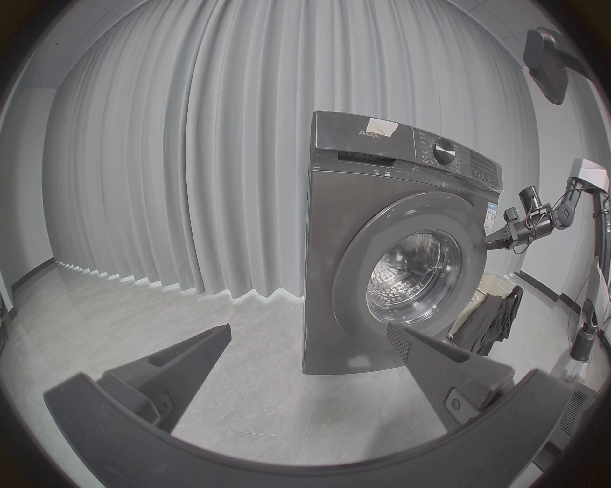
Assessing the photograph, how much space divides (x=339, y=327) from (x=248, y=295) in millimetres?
775

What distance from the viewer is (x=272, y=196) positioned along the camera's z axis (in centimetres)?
86.0

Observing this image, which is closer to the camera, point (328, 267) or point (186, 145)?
point (328, 267)

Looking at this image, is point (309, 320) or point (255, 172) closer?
point (309, 320)

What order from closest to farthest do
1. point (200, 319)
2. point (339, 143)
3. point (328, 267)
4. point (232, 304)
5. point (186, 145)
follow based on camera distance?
1. point (339, 143)
2. point (328, 267)
3. point (186, 145)
4. point (200, 319)
5. point (232, 304)

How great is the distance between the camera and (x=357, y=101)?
2.274 feet

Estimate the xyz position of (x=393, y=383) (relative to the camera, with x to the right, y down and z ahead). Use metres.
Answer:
(0.360, 0.571, 0.497)

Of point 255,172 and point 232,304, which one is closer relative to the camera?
point 255,172

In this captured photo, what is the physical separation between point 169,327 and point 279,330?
620 millimetres

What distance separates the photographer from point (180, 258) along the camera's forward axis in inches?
35.67

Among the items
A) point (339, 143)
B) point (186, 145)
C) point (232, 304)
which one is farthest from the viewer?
point (232, 304)

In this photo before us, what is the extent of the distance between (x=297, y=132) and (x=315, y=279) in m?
0.706

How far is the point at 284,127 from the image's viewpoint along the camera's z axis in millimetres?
725

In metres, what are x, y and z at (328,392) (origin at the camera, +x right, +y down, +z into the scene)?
(0.087, 0.562, 0.490)

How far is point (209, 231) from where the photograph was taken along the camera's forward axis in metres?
0.884

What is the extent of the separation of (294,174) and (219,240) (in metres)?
0.564

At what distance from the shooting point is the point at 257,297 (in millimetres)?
1031

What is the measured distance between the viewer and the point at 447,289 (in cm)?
41.6

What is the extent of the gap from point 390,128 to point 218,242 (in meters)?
0.965

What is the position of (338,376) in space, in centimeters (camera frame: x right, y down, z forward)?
(13.5, 53.8, 55.4)

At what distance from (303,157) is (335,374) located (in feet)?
3.208

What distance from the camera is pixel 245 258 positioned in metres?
0.982

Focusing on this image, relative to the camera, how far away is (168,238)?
2.754ft
